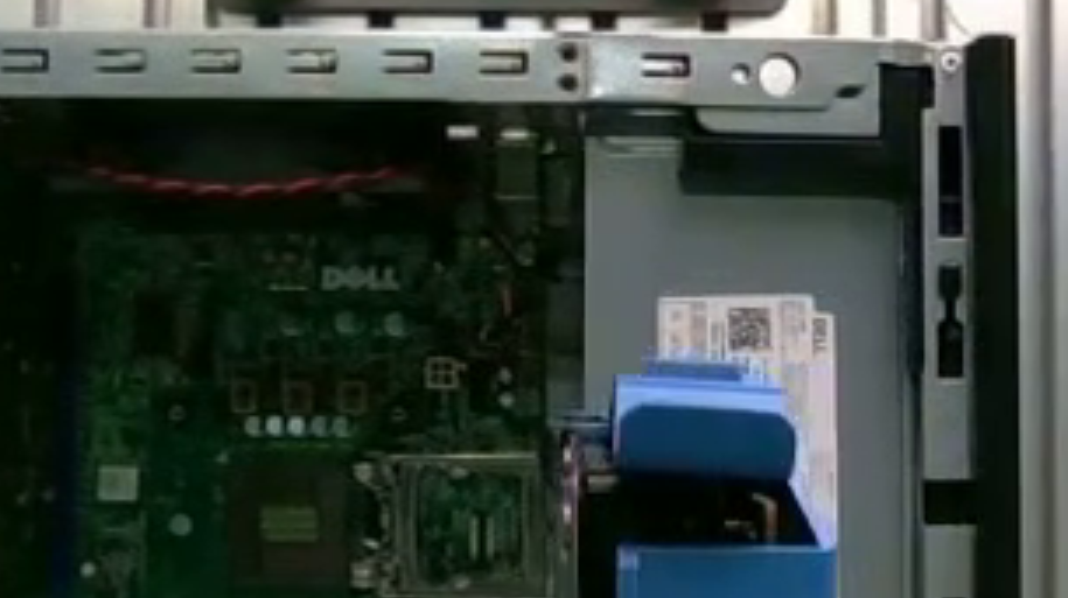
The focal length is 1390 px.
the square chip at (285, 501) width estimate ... 4.0 centimeters
